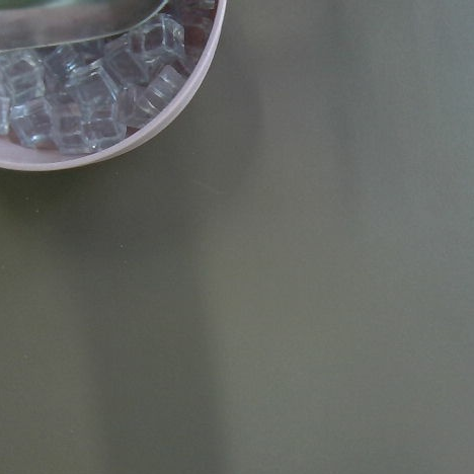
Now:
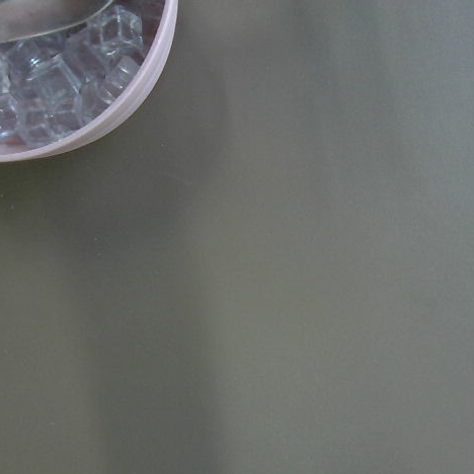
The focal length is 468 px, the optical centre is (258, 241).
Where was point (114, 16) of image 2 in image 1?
[158, 24]
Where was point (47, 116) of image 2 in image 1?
[83, 123]
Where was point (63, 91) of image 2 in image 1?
[99, 97]
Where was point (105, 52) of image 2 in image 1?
[145, 59]
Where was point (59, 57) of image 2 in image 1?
[98, 63]
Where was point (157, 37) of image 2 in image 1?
[206, 51]
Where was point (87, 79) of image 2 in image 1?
[125, 86]
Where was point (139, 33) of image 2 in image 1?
[181, 42]
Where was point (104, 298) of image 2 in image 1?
[129, 306]
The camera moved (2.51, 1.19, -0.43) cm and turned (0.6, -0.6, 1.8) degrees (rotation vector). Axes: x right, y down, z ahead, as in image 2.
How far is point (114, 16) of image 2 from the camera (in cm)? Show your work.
Same point in image 1: (158, 24)
Lens distortion: small
Without the rotation = (158, 24) rotated by (-0.6, 0.6, -1.8) degrees = (157, 34)
Parallax in x = 157 - 114 = 43 px
Pixels from centre = 157 - 258 = -101 px
Depth = (focal length · move right - pixels from centre · move ahead) / parallax = (468 · 2.51 - (-101) · (-0.43)) / 43 = (1174.68 - 43.43) / 43 = 1131.25 / 43 = 26.3 cm
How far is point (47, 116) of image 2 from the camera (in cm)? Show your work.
Same point in image 1: (83, 123)
Lens distortion: small
Without the rotation = (83, 123) rotated by (-0.6, 0.6, -1.8) degrees = (85, 134)
Parallax in x = 85 - 47 = 38 px
Pixels from centre = 85 - 258 = -173 px
Depth = (focal length · move right - pixels from centre · move ahead) / parallax = (468 · 2.51 - (-173) · (-0.43)) / 38 = (1174.68 - 74.39) / 38 = 1100.29 / 38 = 29.0 cm
